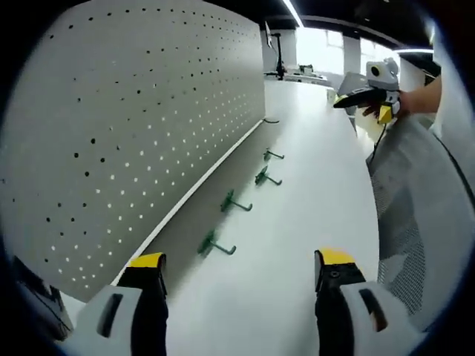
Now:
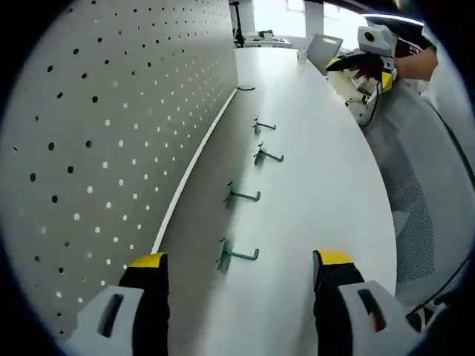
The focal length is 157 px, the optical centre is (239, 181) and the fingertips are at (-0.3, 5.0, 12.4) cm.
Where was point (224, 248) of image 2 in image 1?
[209, 238]
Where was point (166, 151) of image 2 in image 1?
[177, 167]
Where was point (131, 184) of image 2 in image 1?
[143, 184]
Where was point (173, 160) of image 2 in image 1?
[182, 175]
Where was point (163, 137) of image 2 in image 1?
[176, 155]
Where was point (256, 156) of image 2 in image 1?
[258, 177]
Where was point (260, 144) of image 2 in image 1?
[263, 168]
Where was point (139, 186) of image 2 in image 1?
[149, 187]
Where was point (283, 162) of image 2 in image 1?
[281, 186]
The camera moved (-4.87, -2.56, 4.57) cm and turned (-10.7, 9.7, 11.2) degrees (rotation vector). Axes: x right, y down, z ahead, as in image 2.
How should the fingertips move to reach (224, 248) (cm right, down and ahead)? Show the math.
Match in image 1: (209, 238)
Lens distortion: small
Without the rotation = (209, 238) rotated by (10.7, -9.7, -11.2) degrees = (192, 215)
Parallax in y = 215 - 248 = -33 px
Pixels from centre = 215 - 181 = 34 px
Depth = (focal length * move down - pixels from centre * move ahead) / parallax = (157 * (-2.56) - 34 * 4.57) / (-33) = (-401.92 - 155.38) / (-33) = -557.3 / (-33) = 16.9 cm
Right of the camera ~ -1.7 cm
Down from the camera ~ 7.7 cm
Offset = (right, down, depth) - fingertips = (-1.7, 7.7, 16.9) - (-0.3, 5.0, 12.4) = (-1.4, 2.7, 4.5) cm
Between the fingers? no
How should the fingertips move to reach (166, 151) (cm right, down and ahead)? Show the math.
Match in image 1: (177, 167)
Lens distortion: too large to triangulate
Estimated depth ~ 18.6 cm
Right of the camera ~ -9.4 cm
Down from the camera ~ -3.8 cm
Offset = (right, down, depth) - fingertips = (-9.4, -3.8, 18.6) - (-0.3, 5.0, 12.4) = (-9.1, -8.8, 6.2) cm
Between the fingers? no
